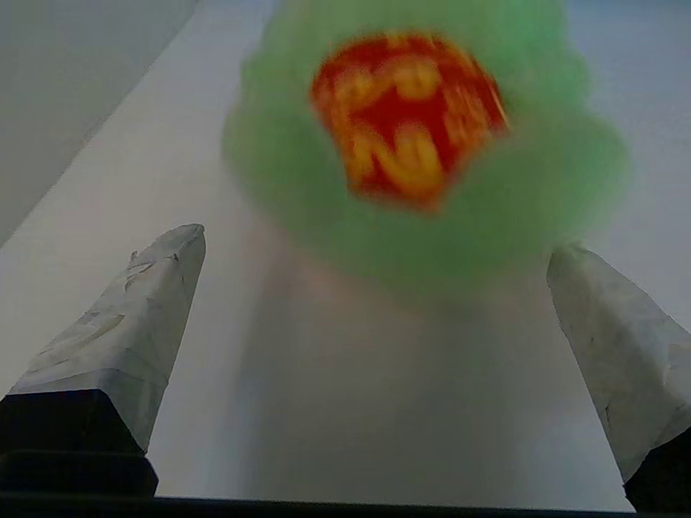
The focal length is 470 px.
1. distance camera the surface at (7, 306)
7.0 inches
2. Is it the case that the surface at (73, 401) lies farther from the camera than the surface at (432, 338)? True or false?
False
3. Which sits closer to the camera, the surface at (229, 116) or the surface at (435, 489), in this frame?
The surface at (435, 489)
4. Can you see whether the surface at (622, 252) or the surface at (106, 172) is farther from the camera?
The surface at (106, 172)
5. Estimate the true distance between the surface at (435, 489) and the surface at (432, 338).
2.0 inches
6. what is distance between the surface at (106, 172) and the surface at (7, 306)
3.0 inches
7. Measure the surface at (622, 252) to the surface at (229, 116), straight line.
7.5 inches
